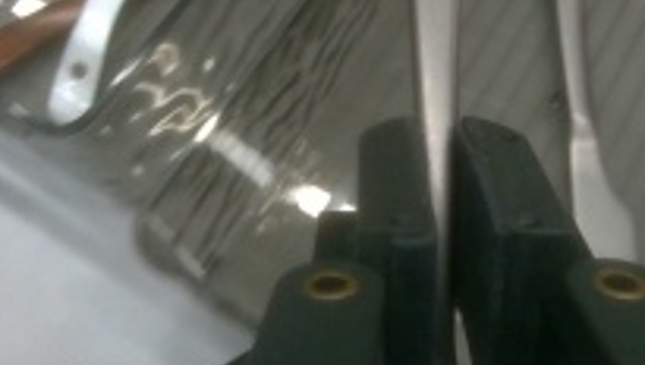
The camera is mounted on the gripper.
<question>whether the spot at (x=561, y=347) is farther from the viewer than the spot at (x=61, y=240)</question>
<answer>nope</answer>
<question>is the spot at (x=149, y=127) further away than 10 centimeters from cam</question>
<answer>yep</answer>
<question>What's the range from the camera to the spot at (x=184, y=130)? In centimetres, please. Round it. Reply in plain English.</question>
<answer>23 centimeters from the camera.</answer>
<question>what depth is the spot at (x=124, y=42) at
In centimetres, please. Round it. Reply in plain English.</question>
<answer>About 26 centimeters.</answer>
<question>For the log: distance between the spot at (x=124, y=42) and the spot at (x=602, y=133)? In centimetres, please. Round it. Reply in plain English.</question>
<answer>Straight line: 18 centimeters.</answer>
